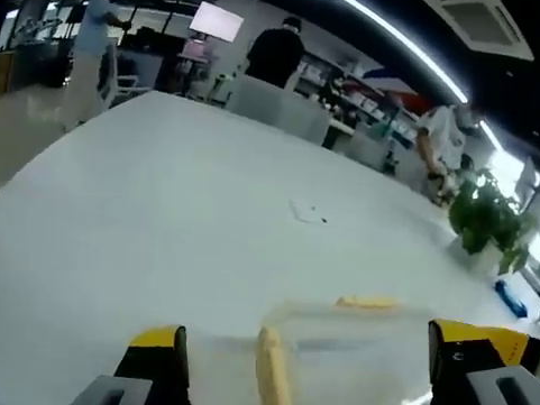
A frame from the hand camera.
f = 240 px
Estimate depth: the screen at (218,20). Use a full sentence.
The photo places the screen at (218,20) at a depth of 207.3 cm.
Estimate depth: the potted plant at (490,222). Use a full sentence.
The photo places the potted plant at (490,222) at a depth of 45.1 cm.
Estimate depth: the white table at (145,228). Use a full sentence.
The photo places the white table at (145,228) at a depth of 23.4 cm.
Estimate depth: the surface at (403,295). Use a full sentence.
The photo places the surface at (403,295) at a depth of 29.9 cm.
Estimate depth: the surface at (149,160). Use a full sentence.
The photo places the surface at (149,160) at a depth of 35.1 cm.
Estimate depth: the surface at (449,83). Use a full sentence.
The photo places the surface at (449,83) at a depth of 295.3 cm.
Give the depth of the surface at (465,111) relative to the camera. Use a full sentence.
Along the camera's viewing axis, the surface at (465,111) is 113.9 cm out.
